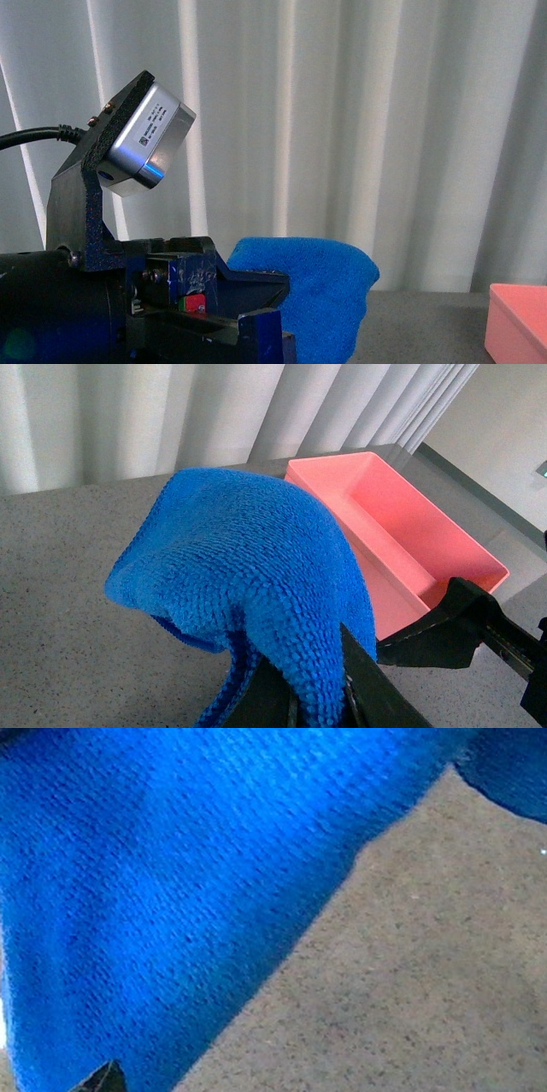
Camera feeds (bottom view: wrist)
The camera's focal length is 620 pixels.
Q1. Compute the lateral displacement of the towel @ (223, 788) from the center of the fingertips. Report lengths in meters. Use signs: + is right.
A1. -0.026

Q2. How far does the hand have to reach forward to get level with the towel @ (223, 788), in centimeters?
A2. 4.1

